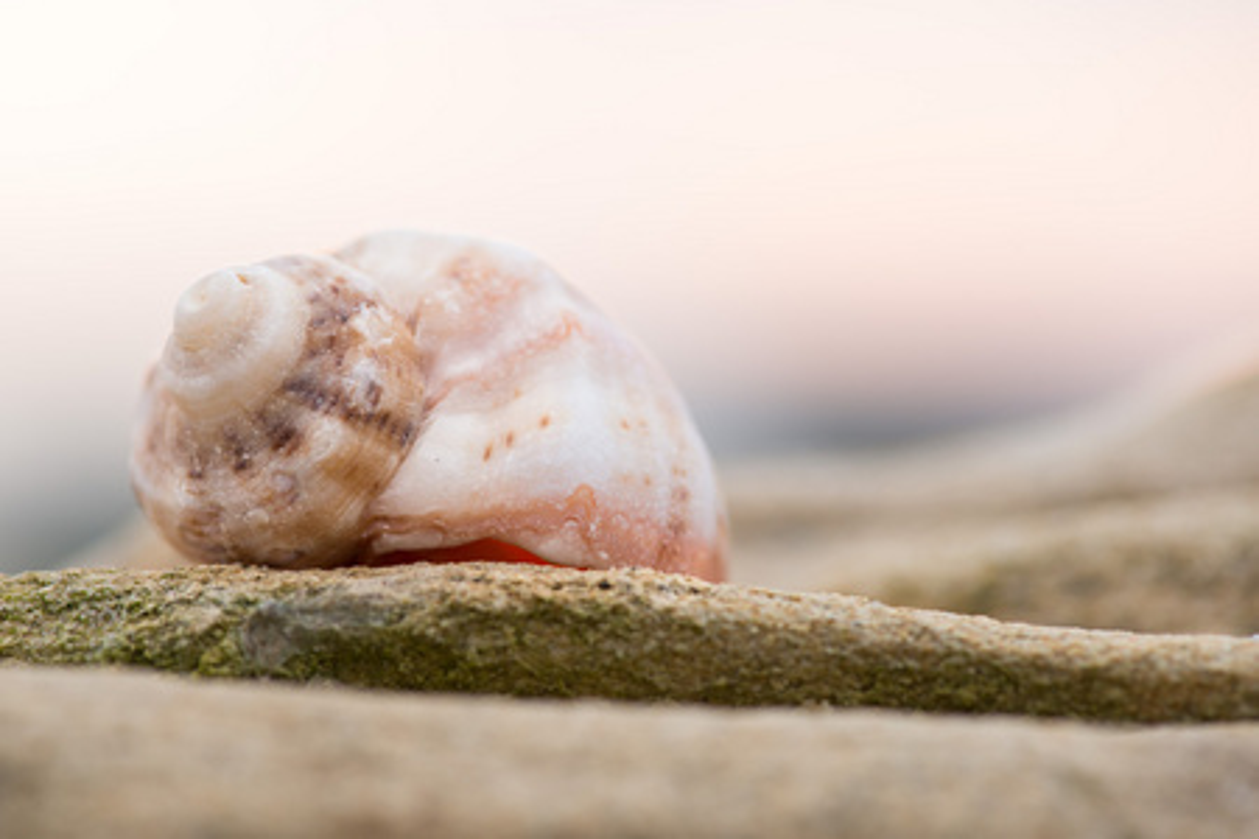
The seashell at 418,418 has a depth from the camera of 13.7cm.
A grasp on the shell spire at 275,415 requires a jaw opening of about 2.4cm.
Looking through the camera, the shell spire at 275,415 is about 13.2cm away.
